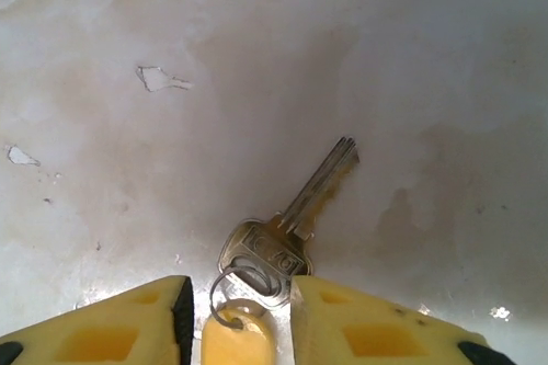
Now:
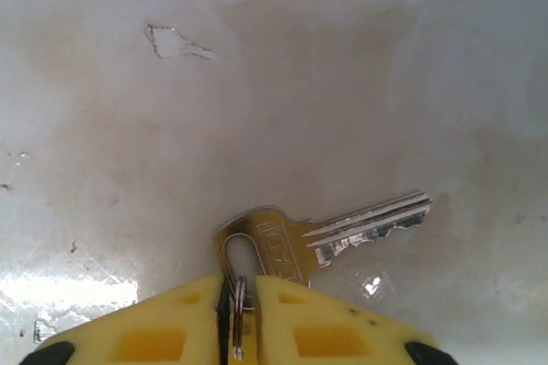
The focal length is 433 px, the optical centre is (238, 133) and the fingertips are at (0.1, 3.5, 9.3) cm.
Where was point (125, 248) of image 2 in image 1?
[137, 245]
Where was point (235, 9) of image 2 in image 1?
[203, 46]
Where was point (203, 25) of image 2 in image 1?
[180, 62]
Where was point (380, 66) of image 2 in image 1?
[330, 80]
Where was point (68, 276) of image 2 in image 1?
[97, 270]
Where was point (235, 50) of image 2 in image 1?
[207, 79]
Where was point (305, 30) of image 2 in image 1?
[262, 56]
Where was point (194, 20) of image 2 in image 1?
[173, 58]
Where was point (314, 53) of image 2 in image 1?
[271, 75]
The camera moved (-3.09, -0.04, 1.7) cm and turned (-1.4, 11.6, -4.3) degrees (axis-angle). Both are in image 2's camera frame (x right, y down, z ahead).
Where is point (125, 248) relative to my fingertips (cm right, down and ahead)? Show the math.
Same point in image 1: (137, 245)
Lens distortion: small
Without the rotation = (137, 245) rotated by (1.4, -11.6, 4.3) degrees = (31, 230)
Shift in x = 31 - 125 = -94 px
Pixels from centre = 31 - 238 = -207 px
Depth = (focal length * move right - pixels from centre * move ahead) / shift = (433 * (-3.09) - (-207) * 1.7) / (-94) = (-1337.97 - (-351.9)) / (-94) = -986.07 / (-94) = 10.5 cm
Right of the camera = (x - centre x) * depth / focal length = (125 - 238) * 10.5 / 433 = -2.7 cm
Down from the camera = (y - centre y) * depth / focal length = (248 - 133) * 10.5 / 433 = 2.8 cm
Offset = (right, down, depth) - fingertips = (-2.7, 2.8, 10.5) - (0.1, 3.5, 9.3) = (-2.8, -0.7, 1.2) cm
Between the fingers? maybe
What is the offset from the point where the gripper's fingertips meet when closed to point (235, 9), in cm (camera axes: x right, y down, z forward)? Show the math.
Same point in image 1: (203, 46)
Lens distortion: small
Without the rotation = (203, 46) rotated by (1.4, -11.6, 4.3) degrees = (119, 26)
Shift in x = 119 - 235 = -116 px
Pixels from centre = 119 - 238 = -119 px
Depth = (focal length * move right - pixels from centre * move ahead) / shift = (433 * (-3.09) - (-119) * 1.7) / (-116) = (-1337.97 - (-202.3)) / (-116) = -1135.67 / (-116) = 9.8 cm
Right of the camera = (x - centre x) * depth / focal length = (235 - 238) * 9.8 / 433 = -0.1 cm
Down from the camera = (y - centre y) * depth / focal length = (9 - 133) * 9.8 / 433 = -2.8 cm
Offset = (right, down, depth) - fingertips = (-0.1, -2.8, 9.8) - (0.1, 3.5, 9.3) = (-0.2, -6.3, 0.5) cm
Between the fingers? no
